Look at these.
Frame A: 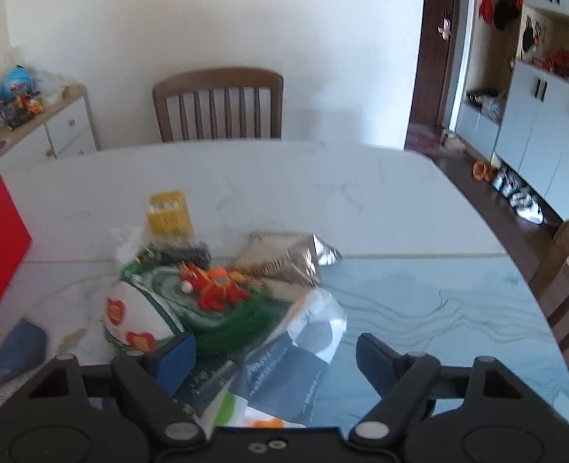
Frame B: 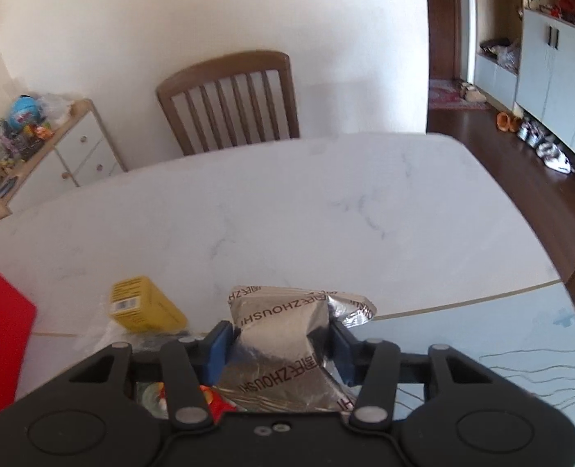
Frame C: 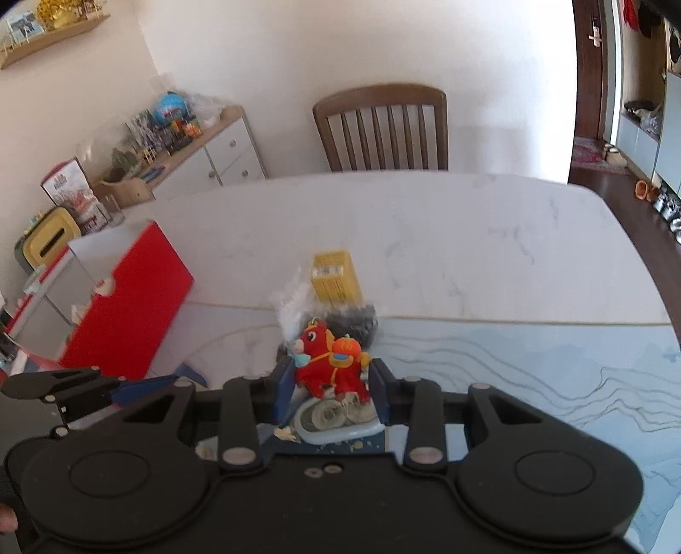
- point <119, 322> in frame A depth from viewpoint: 0.187 meters
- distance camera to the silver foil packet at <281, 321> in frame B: 0.128 meters
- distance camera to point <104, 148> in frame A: 1.179 meters
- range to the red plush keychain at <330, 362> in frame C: 0.144 meters
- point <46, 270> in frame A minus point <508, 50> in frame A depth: -1.672 meters
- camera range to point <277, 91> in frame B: 0.946 meters
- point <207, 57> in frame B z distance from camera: 0.907 meters
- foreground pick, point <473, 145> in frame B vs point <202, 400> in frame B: Point <202, 400> in frame B
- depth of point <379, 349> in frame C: 0.279 meters
